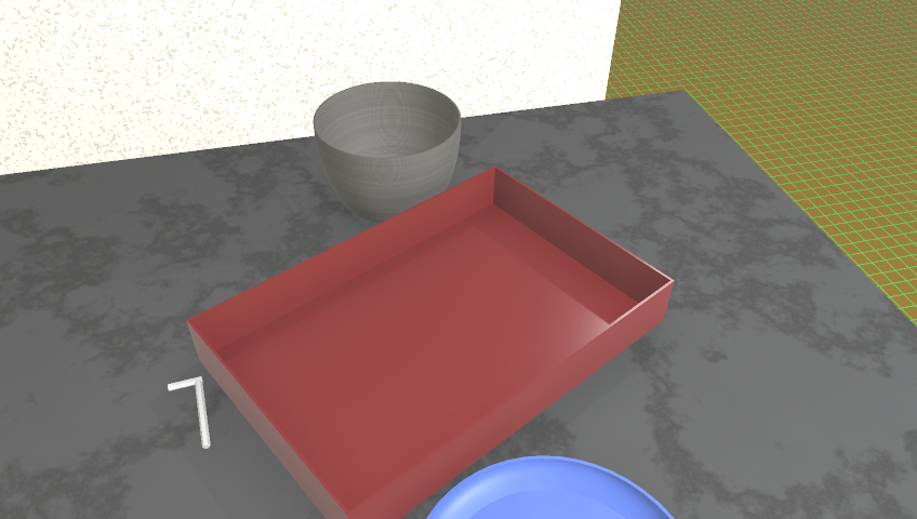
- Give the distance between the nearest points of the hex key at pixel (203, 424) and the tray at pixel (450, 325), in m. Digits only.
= 0.006
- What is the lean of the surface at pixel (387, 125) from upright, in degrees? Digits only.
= 13
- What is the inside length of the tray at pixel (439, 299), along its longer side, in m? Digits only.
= 0.286
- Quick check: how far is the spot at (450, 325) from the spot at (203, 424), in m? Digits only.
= 0.187
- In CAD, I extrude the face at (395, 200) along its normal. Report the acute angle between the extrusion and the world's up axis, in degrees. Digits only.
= 77
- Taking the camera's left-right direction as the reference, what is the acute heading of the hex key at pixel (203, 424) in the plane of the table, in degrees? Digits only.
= 71
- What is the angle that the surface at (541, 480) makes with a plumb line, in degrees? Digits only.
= 63
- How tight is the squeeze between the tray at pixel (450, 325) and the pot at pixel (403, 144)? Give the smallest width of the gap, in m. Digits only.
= 0.013
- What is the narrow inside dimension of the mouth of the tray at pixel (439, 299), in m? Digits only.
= 0.189
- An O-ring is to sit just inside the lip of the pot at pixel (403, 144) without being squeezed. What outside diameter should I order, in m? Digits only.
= 0.124
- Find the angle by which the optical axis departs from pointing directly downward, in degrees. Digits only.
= 48
